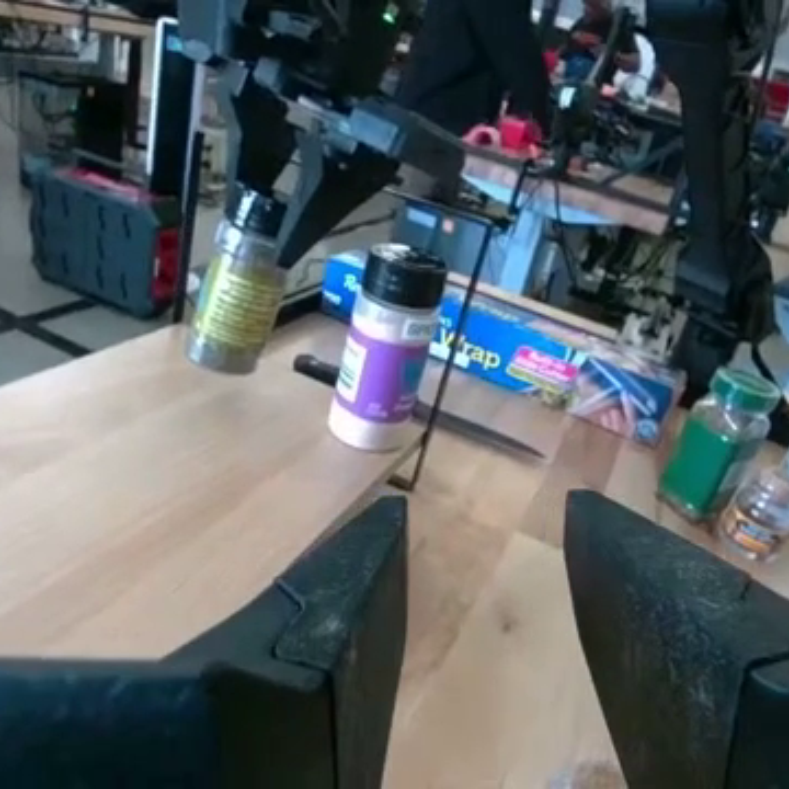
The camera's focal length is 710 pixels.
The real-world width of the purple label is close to 44 millimetres.
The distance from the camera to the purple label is 386 millimetres.
